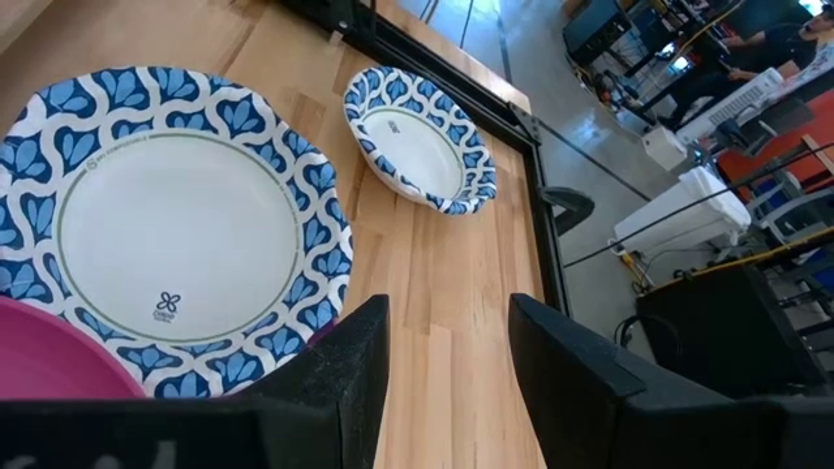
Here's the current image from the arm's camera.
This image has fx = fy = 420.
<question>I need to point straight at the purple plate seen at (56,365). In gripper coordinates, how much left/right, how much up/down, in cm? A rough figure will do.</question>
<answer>Left 15 centimetres, down 5 centimetres.</answer>
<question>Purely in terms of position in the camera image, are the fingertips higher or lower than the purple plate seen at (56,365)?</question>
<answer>Higher.</answer>
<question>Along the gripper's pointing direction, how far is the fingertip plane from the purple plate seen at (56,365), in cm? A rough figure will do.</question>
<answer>4 centimetres.</answer>
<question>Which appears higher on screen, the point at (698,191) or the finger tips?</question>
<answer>The point at (698,191).</answer>
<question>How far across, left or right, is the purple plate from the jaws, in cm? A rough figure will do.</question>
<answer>Left 15 centimetres.</answer>
